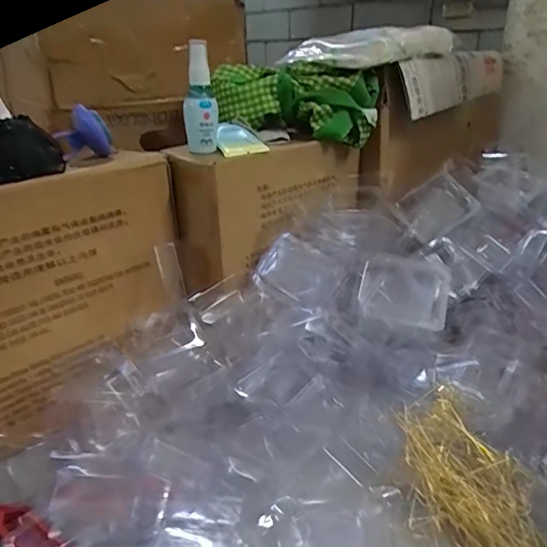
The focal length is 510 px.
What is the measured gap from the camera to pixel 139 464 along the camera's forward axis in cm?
44.3

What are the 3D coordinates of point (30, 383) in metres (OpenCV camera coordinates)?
(-0.252, 0.114, 0.529)

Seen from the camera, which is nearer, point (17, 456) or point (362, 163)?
point (17, 456)

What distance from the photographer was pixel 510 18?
879 millimetres

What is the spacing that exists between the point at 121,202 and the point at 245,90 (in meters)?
0.251

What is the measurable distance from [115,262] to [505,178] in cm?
51.3

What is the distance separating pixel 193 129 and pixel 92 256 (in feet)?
0.610

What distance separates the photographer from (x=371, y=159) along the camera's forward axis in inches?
29.03

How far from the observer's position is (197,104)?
0.577m

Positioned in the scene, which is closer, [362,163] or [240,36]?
[362,163]

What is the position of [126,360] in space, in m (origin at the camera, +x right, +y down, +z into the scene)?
(-0.163, 0.097, 0.566)

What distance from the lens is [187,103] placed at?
581 millimetres

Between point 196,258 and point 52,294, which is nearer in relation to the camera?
point 52,294

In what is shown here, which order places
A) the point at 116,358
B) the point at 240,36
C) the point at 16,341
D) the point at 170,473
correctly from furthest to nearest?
the point at 240,36, the point at 116,358, the point at 16,341, the point at 170,473

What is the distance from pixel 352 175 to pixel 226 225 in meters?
0.237

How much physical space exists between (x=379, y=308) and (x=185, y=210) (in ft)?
0.833

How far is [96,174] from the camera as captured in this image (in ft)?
1.685

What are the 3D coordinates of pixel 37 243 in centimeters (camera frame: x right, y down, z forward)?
(-23.1, -3.0, 50.0)

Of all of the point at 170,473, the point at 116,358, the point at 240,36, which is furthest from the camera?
the point at 240,36

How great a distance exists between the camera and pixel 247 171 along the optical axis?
1.943 ft

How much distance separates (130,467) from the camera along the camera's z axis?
0.441 m

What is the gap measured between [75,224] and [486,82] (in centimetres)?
68.0

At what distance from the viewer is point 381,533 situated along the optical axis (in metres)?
0.423
